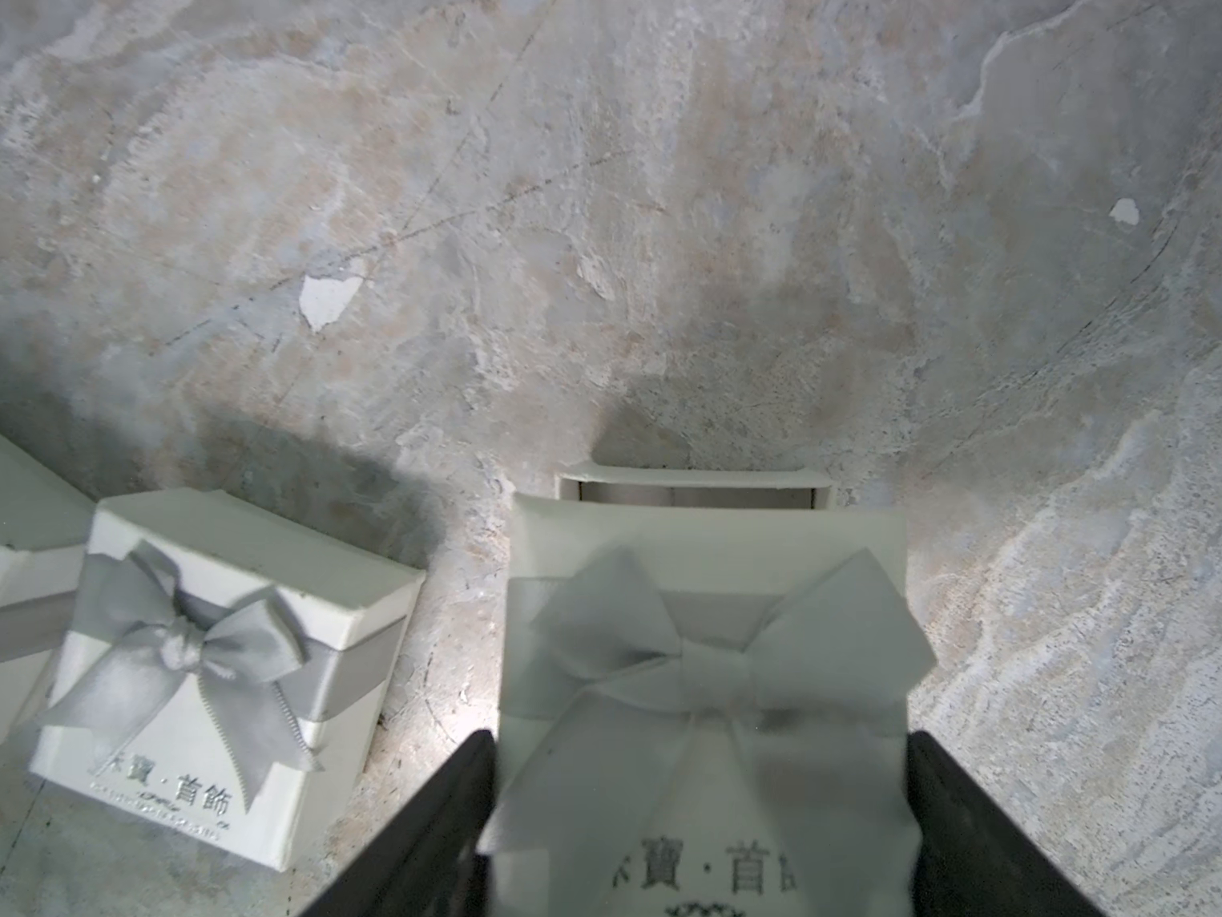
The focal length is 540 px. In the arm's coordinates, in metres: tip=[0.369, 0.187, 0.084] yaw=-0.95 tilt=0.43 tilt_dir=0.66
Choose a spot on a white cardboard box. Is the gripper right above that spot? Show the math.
White cardboard box: pixel (240, 552)
Spot straight below the gripper: (693, 763)
Error right in the picture ~ -0.122 m
Error up in the picture ~ 0.024 m
Picture right, in the arm's axes = (cos(yaw), sin(yaw)) = (cos(-0.95), sin(-0.95)) = (0.582, -0.813)
Picture up, in the arm's axes = (-sin(yaw), cos(yaw)) = (0.813, 0.582)
Move = error right * picture right + error up * picture up = -0.122 * (0.582, -0.813) + 0.024 * (0.813, 0.582) = (-0.051, 0.113) m
New position = tip + move = (0.369, 0.187) + (-0.051, 0.113) = (0.318, 0.300) m
Distance to move = sqrt((-0.051)**2 + 0.113**2) = 0.124 m
Lined up (within 0.02 m)? 0.124 >= 0.02, so no
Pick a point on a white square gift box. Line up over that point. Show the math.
White square gift box: pixel (235, 636)
Spot straight below the gripper: (693, 763)
Error right in the picture ~ -0.119 m
Error up in the picture ~ 0.006 m
Picture right, in the arm's axes = (cos(yaw), sin(yaw)) = (cos(-0.95), sin(-0.95)) = (0.582, -0.813)
Picture up, in the arm's axes = (-sin(yaw), cos(yaw)) = (0.813, 0.582)
Move = error right * picture right + error up * picture up = -0.119 * (0.582, -0.813) + 0.006 * (0.813, 0.582) = (-0.064, 0.100) m
New position = tip + move = (0.369, 0.187) + (-0.064, 0.100) = (0.305, 0.287) m
Distance to move = sqrt((-0.064)**2 + 0.100**2) = 0.119 m
Lined up already (within 0.02 m)? 0.119 >= 0.02, so no
